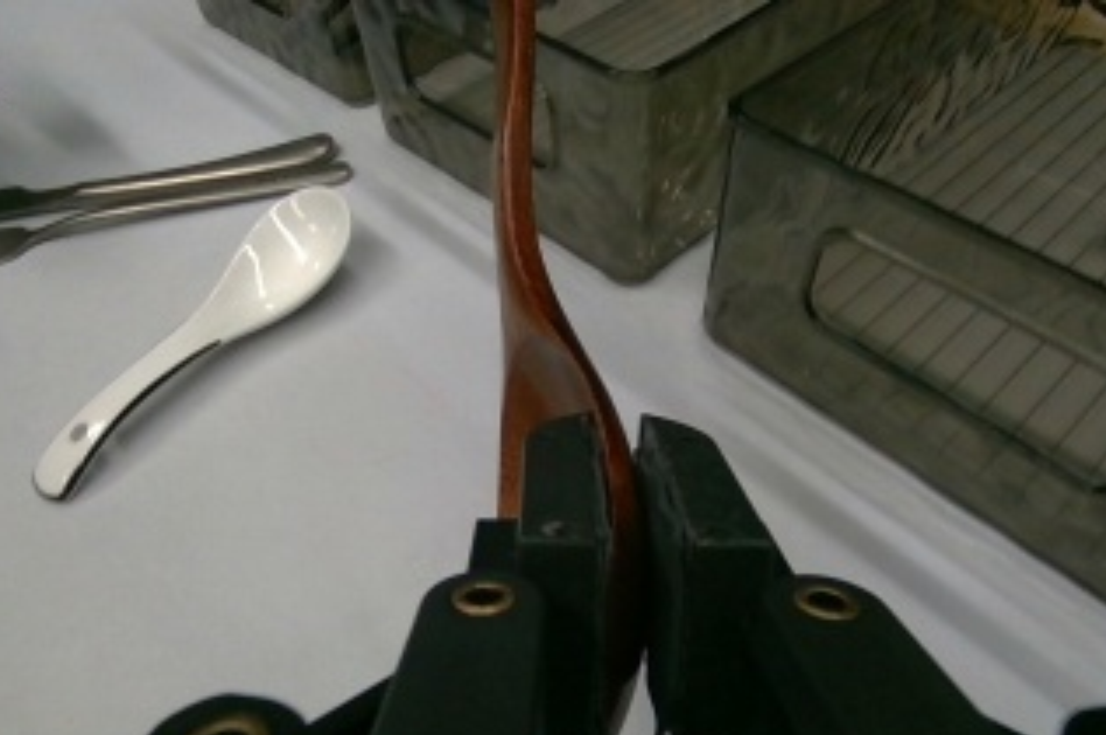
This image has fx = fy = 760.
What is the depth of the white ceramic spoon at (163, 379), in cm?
23.9
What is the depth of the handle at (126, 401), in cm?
22.4
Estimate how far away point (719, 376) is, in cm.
23.0
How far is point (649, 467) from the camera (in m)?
0.095
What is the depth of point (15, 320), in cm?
27.7
